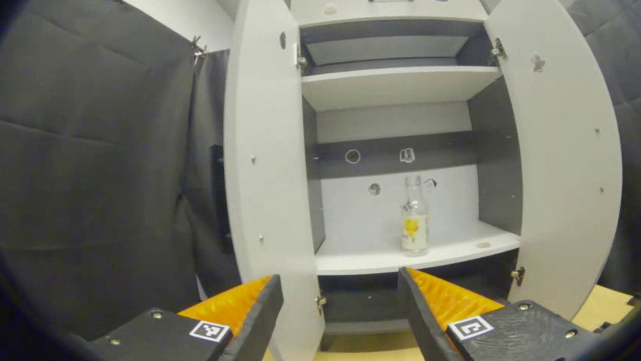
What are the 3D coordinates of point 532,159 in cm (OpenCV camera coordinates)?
(43.1, -3.1, 35.8)

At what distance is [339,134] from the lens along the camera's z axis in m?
0.738

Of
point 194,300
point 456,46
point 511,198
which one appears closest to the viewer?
point 511,198

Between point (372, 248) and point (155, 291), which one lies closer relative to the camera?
point (372, 248)

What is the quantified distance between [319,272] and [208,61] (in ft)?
4.226

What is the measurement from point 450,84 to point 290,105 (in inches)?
16.48

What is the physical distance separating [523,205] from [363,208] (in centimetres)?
46.0

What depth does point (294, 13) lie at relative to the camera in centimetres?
48.9

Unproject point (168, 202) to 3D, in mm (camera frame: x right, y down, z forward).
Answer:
(-640, 125, 880)

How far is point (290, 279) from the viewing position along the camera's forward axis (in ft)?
1.111

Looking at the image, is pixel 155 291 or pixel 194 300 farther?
pixel 194 300

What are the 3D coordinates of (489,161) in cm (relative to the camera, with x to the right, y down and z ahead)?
(48.1, -4.7, 57.3)

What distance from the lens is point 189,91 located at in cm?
105.8

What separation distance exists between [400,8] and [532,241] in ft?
2.278

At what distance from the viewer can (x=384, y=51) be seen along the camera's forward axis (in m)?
0.634

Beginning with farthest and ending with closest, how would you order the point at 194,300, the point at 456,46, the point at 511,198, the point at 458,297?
the point at 194,300 → the point at 456,46 → the point at 511,198 → the point at 458,297

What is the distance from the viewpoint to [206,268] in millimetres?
954

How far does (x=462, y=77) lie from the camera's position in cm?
46.4

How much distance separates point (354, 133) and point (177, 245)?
0.875m

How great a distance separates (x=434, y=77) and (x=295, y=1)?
44.3cm

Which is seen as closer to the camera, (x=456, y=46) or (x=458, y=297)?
(x=458, y=297)

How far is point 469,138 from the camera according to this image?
66.5cm

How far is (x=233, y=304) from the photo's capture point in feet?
0.395
